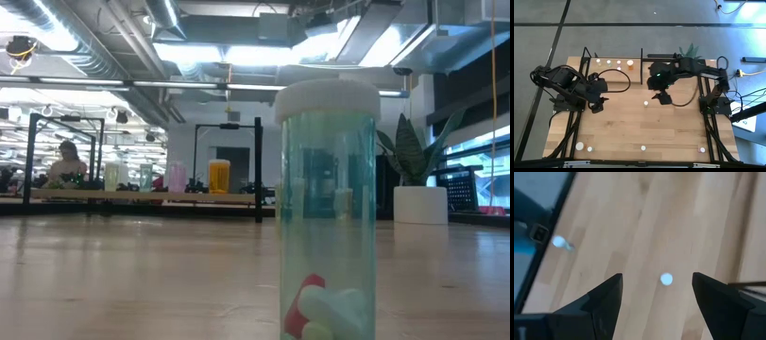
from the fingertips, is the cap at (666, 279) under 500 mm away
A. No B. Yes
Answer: B. Yes
